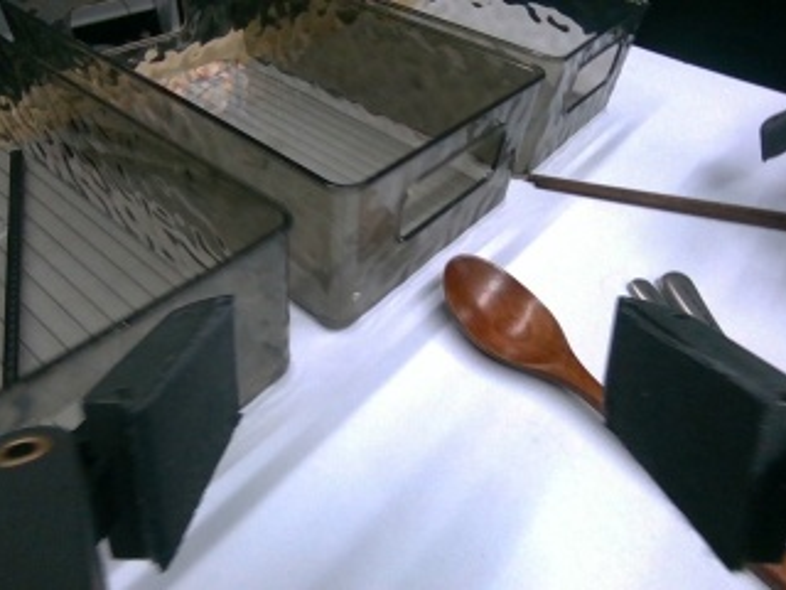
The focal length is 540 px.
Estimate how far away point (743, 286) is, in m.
0.280
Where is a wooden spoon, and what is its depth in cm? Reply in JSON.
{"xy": [507, 323], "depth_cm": 23.0}
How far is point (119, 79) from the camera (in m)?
0.236
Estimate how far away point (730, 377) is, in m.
0.069
